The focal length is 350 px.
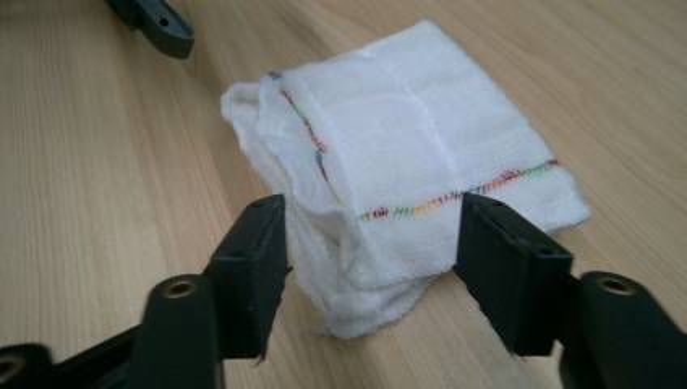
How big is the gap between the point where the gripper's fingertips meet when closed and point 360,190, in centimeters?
4.7

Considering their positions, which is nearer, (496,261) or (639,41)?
(496,261)

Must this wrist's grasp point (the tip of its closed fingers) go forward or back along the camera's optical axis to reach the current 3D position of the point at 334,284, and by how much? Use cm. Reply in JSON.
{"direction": "forward", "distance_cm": 2.9}

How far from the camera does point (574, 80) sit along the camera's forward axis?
0.806 feet

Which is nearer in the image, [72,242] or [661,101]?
[72,242]

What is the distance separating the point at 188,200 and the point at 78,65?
12.8cm

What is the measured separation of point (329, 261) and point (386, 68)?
0.11 metres

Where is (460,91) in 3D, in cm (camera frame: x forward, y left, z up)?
(18.0, -6.1, 5.3)

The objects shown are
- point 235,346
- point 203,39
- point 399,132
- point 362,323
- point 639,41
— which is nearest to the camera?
point 235,346

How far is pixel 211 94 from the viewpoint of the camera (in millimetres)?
210

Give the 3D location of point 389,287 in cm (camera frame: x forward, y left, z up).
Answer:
(14.5, -1.9, -3.9)

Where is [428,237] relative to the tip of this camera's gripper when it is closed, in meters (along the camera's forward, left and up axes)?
(0.038, -0.028, -0.012)

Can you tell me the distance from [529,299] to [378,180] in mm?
97

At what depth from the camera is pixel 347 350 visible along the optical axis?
140mm

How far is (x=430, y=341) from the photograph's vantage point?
0.14 metres

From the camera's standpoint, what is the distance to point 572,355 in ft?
0.21

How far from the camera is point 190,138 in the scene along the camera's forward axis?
0.629ft

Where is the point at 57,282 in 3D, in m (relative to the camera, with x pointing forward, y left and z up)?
(0.146, 0.119, -0.037)

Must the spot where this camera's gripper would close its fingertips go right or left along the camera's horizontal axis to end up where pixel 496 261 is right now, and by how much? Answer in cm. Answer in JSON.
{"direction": "right", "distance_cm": 2.6}

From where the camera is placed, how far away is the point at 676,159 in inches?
8.34

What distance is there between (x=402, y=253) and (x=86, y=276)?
5.27 inches

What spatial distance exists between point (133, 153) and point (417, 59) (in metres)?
0.16

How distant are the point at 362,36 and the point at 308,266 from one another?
0.18 meters

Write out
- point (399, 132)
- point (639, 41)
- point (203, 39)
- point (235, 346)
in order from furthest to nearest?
point (639, 41) > point (203, 39) > point (399, 132) > point (235, 346)

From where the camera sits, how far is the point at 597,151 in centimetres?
21.0

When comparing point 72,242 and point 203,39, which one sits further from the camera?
point 203,39

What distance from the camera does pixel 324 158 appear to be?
16.4 cm
